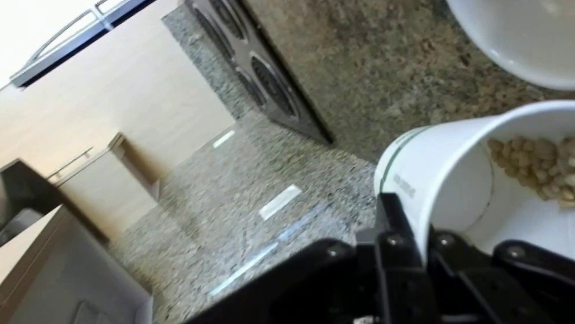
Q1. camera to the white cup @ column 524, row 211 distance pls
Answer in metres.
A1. About 0.199 metres

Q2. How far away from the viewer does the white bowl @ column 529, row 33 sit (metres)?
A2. About 0.255 metres

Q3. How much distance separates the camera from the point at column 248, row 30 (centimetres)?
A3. About 107.8 centimetres

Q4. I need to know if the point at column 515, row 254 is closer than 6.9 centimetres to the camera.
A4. No

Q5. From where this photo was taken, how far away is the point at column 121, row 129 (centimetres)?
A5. About 241.6 centimetres

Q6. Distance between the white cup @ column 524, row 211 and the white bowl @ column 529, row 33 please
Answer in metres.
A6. About 0.122 metres

